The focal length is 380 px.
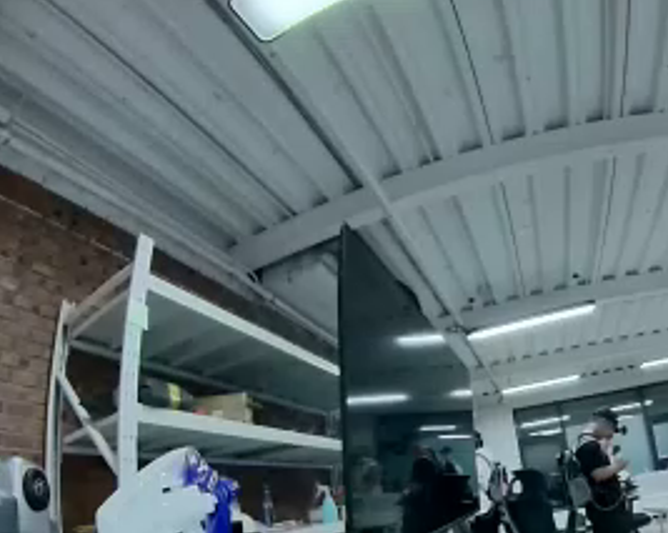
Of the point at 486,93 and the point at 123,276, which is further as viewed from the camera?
the point at 486,93

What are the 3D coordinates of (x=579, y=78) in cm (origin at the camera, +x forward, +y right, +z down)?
(155.6, 102.0, -94.2)

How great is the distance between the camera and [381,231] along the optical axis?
2557 millimetres

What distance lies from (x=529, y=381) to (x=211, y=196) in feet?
11.56

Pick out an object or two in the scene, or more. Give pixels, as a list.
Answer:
- spray bottle (326, 509)

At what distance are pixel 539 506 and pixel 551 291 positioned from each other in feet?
6.99

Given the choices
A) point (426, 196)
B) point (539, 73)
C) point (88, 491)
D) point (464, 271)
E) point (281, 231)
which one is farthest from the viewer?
point (464, 271)

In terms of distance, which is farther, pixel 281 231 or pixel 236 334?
pixel 281 231

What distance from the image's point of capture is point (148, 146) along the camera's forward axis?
6.734ft

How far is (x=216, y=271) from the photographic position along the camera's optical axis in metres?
2.33

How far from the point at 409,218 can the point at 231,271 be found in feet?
3.70

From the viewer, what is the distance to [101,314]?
1.39m

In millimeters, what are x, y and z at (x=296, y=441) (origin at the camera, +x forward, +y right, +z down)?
(1364, -168, 648)

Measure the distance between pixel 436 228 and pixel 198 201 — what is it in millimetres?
1478

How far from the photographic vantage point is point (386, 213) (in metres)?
2.27

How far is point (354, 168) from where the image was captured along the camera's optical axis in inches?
89.63

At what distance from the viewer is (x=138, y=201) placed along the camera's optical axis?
1.96 meters

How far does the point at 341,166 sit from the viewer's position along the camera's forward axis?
7.599 feet
